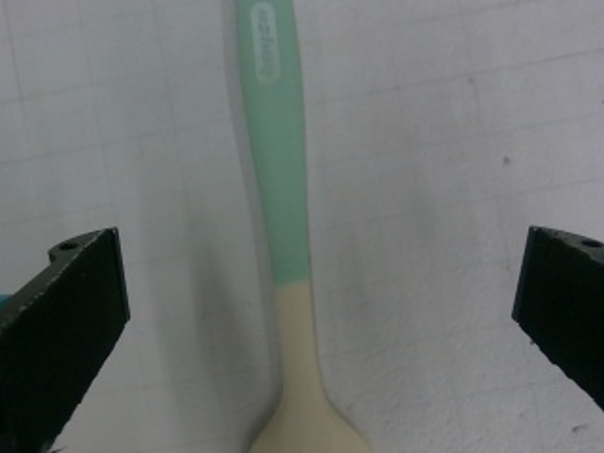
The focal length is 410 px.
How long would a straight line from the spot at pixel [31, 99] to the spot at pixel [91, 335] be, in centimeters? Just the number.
9.4

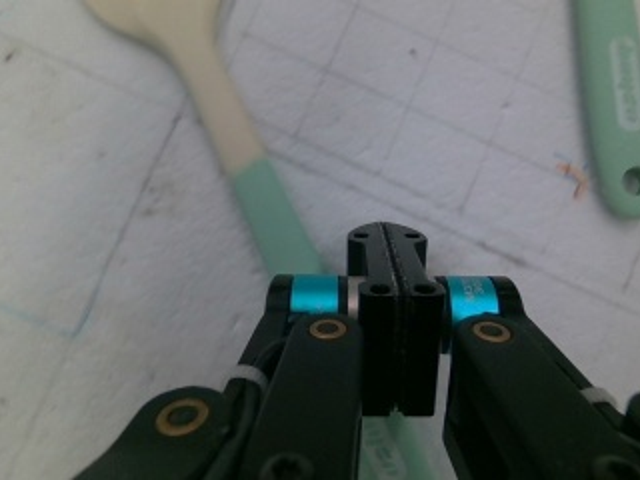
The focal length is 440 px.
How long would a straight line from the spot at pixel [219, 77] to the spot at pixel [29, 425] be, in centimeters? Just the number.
10.1

